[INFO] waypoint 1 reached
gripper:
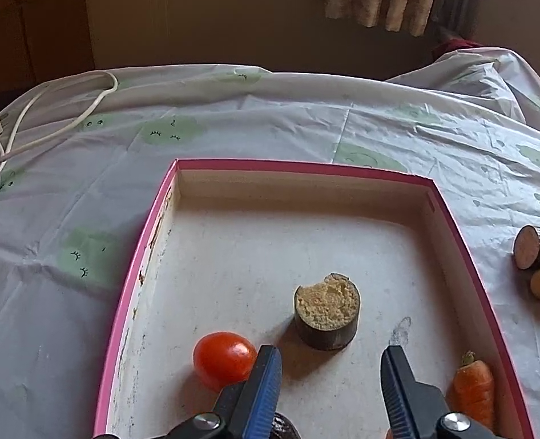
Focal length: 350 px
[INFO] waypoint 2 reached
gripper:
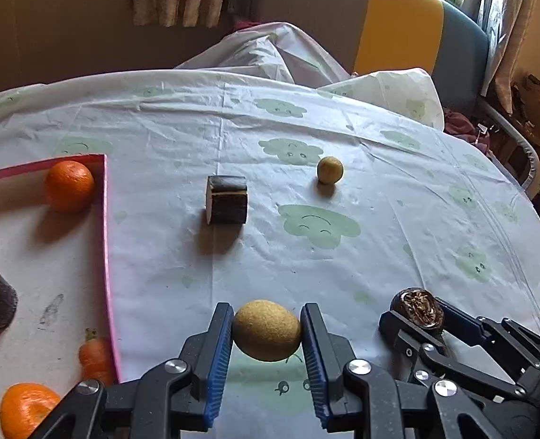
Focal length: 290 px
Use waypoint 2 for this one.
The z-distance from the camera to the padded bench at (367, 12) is 80.3 cm.
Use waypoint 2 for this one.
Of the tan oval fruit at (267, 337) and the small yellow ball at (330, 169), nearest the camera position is the tan oval fruit.
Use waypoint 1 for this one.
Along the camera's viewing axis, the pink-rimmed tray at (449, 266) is 20.1 cm out.
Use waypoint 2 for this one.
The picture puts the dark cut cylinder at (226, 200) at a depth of 19.0 cm.
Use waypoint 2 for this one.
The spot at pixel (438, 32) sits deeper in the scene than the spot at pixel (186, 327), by 71.9 cm.
